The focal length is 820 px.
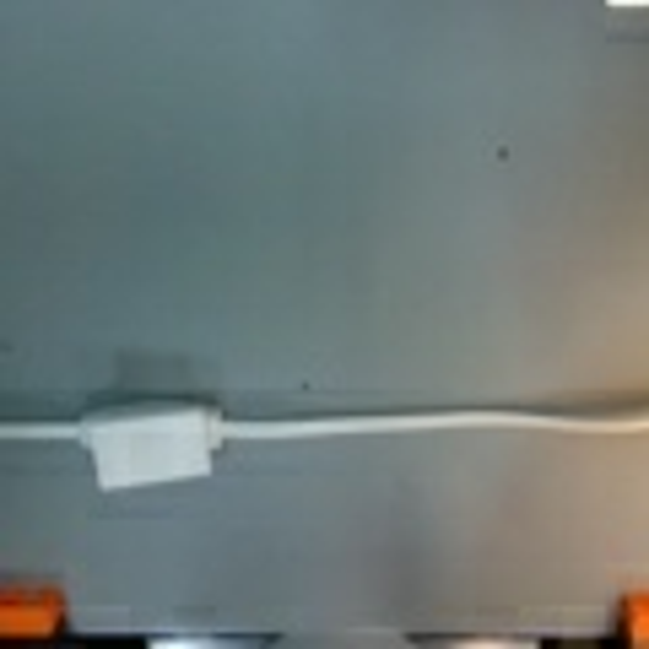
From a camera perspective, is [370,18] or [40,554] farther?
[40,554]

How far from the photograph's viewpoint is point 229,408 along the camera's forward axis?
1.149 feet

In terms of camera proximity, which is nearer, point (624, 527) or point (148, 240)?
point (148, 240)

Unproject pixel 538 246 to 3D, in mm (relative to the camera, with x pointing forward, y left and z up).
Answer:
(327, -75, 42)

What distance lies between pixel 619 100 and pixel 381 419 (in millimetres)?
157

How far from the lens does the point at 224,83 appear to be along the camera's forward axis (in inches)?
11.89

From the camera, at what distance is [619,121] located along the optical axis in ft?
1.017

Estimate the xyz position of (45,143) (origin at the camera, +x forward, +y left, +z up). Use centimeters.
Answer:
(30.9, 11.3, 7.7)

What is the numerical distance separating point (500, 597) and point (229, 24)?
0.912ft

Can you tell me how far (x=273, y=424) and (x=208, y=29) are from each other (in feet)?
0.519

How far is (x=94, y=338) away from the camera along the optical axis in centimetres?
33.7

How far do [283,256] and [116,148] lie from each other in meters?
0.074

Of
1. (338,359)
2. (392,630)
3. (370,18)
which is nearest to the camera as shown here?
(370,18)

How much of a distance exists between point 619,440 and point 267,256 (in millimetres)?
174

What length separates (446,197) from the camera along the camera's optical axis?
31.9 cm

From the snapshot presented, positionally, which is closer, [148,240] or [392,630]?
[148,240]

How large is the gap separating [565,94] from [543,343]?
0.099 m

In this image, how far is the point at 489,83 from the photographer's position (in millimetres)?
304

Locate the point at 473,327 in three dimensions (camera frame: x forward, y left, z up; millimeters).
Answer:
(339, -51, 10)

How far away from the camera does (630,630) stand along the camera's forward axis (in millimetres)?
395

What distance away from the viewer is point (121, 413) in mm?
337

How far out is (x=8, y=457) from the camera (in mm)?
361

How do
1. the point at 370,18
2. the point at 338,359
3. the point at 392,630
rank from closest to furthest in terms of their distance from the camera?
the point at 370,18
the point at 338,359
the point at 392,630
